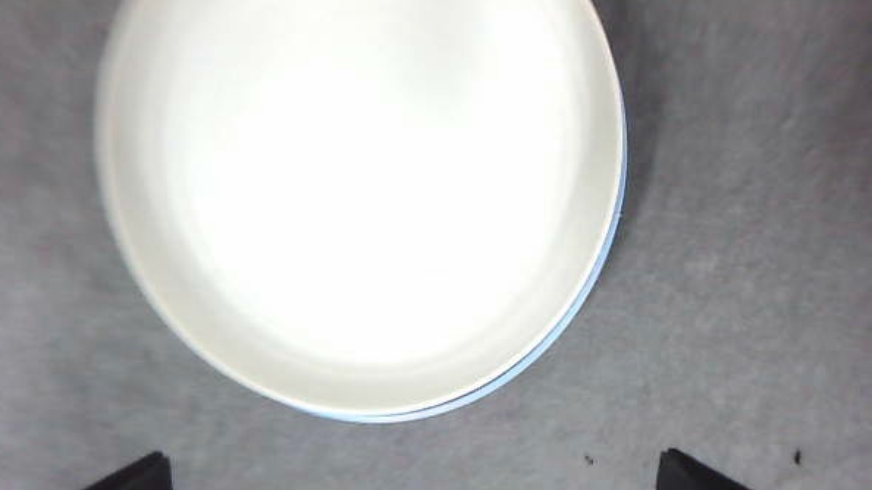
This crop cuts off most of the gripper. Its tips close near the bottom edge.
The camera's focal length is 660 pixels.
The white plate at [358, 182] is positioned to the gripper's left.
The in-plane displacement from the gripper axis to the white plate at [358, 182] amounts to 24 mm to the left and 23 mm up.
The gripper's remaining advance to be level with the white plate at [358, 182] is 175 mm.
